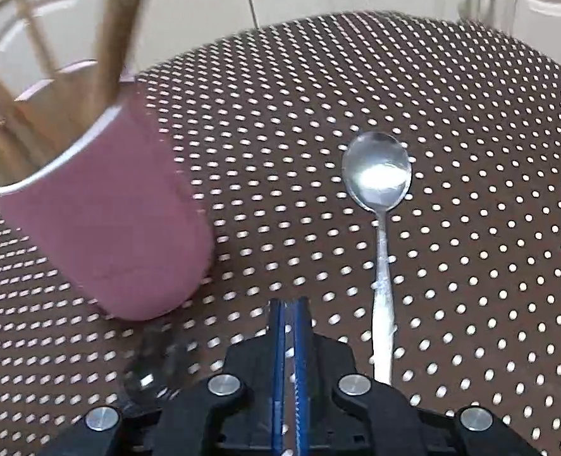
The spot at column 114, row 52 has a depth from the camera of 0.114 metres.
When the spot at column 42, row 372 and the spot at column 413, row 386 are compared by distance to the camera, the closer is the spot at column 413, row 386.
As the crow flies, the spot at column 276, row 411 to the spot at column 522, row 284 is 0.148 metres.
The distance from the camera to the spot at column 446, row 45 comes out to 0.284 metres.
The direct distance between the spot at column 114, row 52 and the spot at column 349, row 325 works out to 0.145 metres.
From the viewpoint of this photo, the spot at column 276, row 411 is 0.079 metres away.
